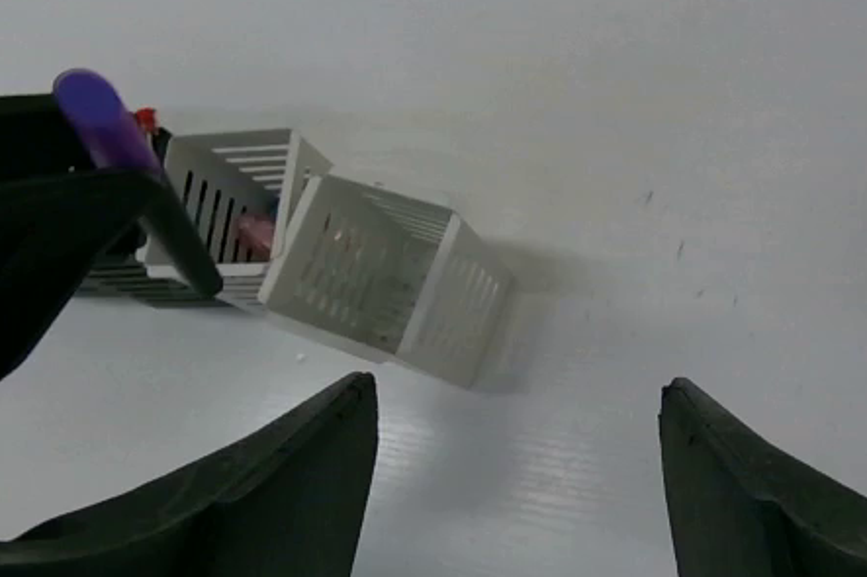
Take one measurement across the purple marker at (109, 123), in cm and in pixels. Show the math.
Actual span ~ 1.6 cm
Edges: (82, 140), (129, 112)
Apparent span = sqrt((129 - 82)**2 + (140 - 112)**2) = 55 px
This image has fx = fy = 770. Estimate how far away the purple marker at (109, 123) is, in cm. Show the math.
Distance from the camera = focal length * actual span / apparent span = 770 * 1.6 / 55 = 22.4 cm
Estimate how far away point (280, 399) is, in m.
0.469
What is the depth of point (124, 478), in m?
0.480
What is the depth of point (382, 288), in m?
0.465
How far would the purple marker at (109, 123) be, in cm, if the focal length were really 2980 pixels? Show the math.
Distance from the camera = focal length * actual span / apparent span = 2980 * 1.6 / 55 = 86.7 cm
